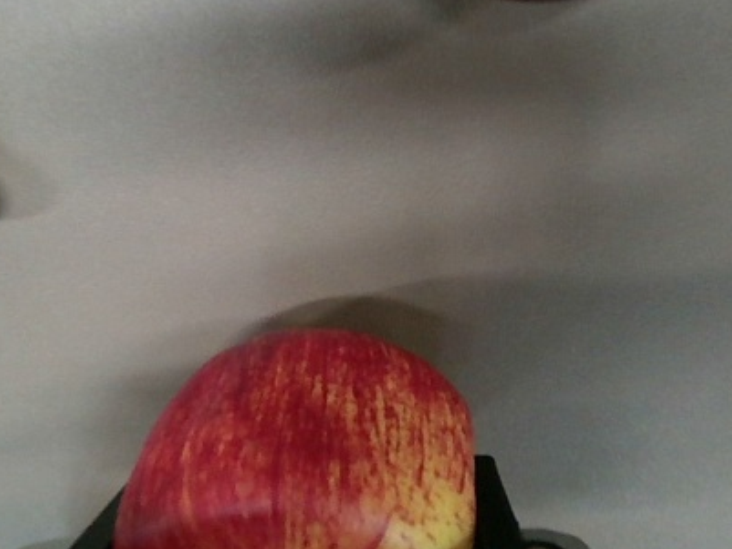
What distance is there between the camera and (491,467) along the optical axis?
15.1 centimetres

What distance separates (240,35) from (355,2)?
2.4 cm

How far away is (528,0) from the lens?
0.095m

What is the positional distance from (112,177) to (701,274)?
0.129 meters

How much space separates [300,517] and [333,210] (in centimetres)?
6.7

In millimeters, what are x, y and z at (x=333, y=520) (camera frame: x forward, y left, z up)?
(109, 5, -37)

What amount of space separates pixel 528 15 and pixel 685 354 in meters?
0.084

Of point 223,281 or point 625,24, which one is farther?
point 223,281

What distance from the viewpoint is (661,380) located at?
165 millimetres

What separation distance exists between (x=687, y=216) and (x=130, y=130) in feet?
0.387

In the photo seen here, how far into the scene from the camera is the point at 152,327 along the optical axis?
0.569 ft

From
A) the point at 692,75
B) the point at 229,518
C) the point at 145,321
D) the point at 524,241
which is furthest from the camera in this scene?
the point at 145,321

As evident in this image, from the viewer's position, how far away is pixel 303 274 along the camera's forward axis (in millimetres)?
161

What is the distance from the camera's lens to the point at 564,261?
153 mm

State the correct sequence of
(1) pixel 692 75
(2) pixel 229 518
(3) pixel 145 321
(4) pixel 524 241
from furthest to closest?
(3) pixel 145 321 → (4) pixel 524 241 → (1) pixel 692 75 → (2) pixel 229 518

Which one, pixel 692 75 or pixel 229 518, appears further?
pixel 692 75

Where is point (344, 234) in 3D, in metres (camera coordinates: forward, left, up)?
(0.155, 0.005, 0.009)

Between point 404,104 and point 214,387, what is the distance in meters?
0.065

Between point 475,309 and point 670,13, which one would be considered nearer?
point 670,13

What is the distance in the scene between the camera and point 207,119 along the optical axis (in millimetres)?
146

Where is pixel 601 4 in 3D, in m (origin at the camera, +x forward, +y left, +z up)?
(0.127, -0.043, 0.050)

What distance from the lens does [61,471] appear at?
20.1 cm

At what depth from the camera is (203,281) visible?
16.5cm
